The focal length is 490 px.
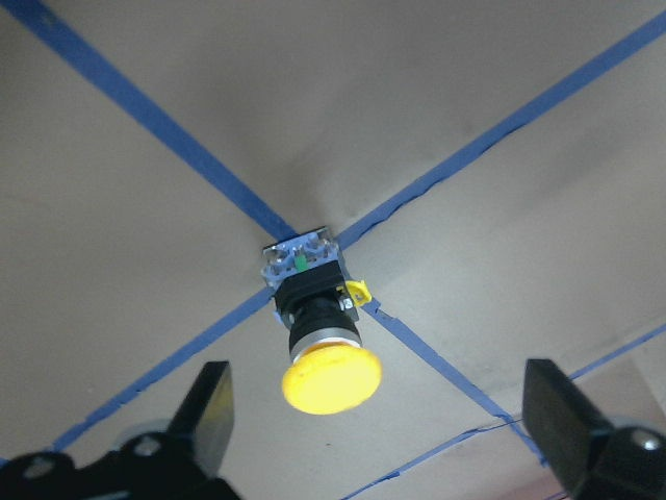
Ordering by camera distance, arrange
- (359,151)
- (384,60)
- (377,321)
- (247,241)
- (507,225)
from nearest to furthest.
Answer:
(384,60) < (359,151) < (247,241) < (507,225) < (377,321)

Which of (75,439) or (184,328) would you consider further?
(75,439)

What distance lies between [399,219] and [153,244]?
115mm

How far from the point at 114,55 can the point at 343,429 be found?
29.2 centimetres

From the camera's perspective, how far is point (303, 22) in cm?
17.0

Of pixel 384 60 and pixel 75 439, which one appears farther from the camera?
pixel 75 439

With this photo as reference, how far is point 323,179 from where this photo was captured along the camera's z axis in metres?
0.215

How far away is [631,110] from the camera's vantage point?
0.730 ft

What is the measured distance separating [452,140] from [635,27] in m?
0.083

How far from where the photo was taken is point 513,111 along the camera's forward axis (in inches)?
8.30

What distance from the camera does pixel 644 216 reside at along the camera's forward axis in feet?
0.894

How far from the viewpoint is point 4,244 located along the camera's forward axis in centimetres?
20.5

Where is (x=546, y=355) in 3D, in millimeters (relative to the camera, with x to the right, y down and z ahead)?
(148, 77, 350)

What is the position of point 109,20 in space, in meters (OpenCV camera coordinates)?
(-0.075, -0.074, 0.158)

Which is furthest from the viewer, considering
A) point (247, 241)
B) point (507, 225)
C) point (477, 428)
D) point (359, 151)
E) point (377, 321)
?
point (477, 428)

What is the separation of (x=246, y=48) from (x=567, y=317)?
0.266 meters

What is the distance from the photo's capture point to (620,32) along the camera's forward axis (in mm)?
196

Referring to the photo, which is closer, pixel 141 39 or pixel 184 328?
pixel 141 39

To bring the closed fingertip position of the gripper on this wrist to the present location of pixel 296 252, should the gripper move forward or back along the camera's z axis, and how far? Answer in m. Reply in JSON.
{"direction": "forward", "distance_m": 0.064}

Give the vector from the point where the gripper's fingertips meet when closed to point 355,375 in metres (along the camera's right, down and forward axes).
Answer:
(-0.006, 0.009, 0.024)

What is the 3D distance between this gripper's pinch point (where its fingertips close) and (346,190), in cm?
9.0

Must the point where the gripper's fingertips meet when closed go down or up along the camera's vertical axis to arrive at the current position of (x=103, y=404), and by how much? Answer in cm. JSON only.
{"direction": "down", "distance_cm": 5.4}

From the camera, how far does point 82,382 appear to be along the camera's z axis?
0.892ft

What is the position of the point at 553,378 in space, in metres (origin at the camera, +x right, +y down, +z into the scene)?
(0.055, 0.034, 0.126)

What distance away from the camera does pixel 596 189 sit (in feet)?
0.824

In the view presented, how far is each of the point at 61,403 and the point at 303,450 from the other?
0.173 m

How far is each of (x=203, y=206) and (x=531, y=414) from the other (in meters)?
0.151
